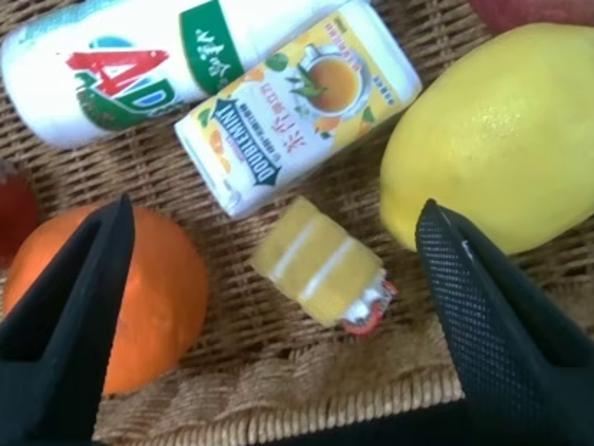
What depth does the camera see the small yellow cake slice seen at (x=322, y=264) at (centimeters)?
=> 13.7
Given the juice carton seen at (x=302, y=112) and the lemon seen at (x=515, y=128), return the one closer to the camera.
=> lemon
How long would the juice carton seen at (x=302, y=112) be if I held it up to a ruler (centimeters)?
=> 8.0
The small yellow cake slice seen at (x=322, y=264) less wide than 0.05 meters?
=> Yep.
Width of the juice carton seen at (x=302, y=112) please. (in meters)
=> 0.041
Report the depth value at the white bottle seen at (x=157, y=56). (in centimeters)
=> 16.7
